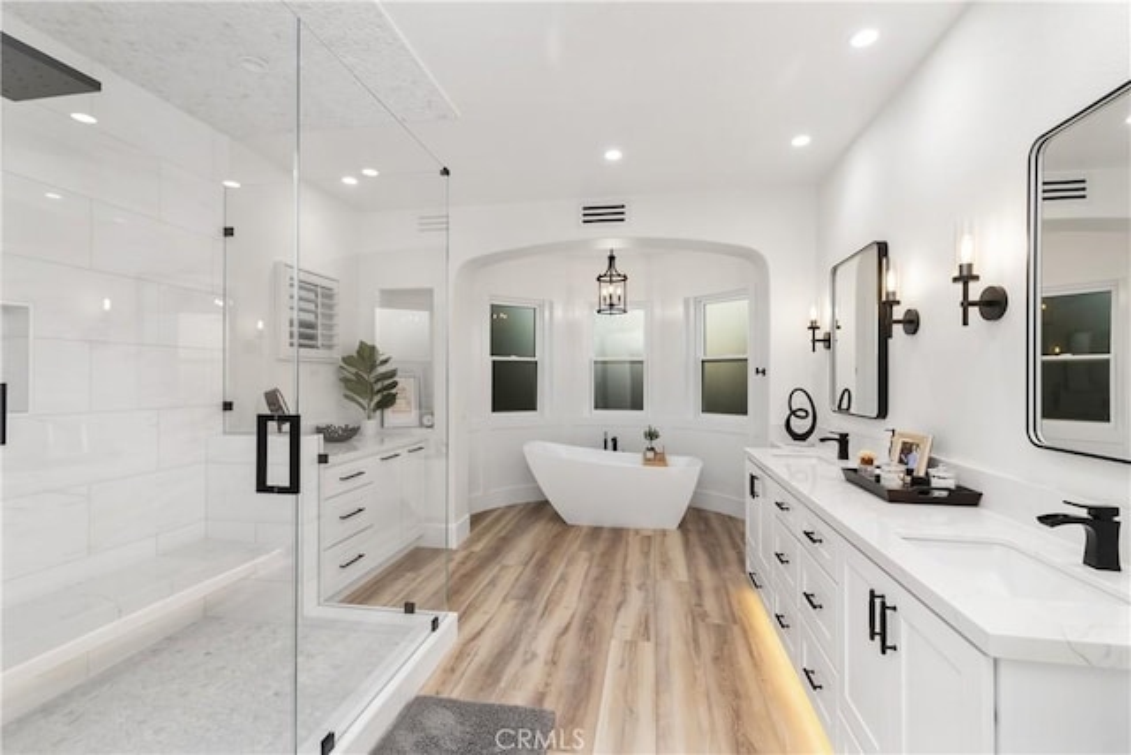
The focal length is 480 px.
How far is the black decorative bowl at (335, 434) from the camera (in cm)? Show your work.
Opposite edges: (315, 430), (359, 430)
Physical size ~ 23.9 cm
Size in the image = 359 - 315 = 44 px
Depth = focal length * physical size / size in the image = 480 * 23.9 / 44 = 260.7 cm
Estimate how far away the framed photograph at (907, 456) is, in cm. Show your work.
Opposite edges: (913, 431), (913, 476)
Physical size ~ 19.7 cm
Size in the image = 476 - 431 = 45 px
Depth = focal length * physical size / size in the image = 480 * 19.7 / 45 = 210.1 cm
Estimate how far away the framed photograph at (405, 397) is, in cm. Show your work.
Opposite edges: (401, 375), (401, 427)
Physical size ~ 31.5 cm
Size in the image = 427 - 375 = 52 px
Depth = focal length * physical size / size in the image = 480 * 31.5 / 52 = 290.8 cm
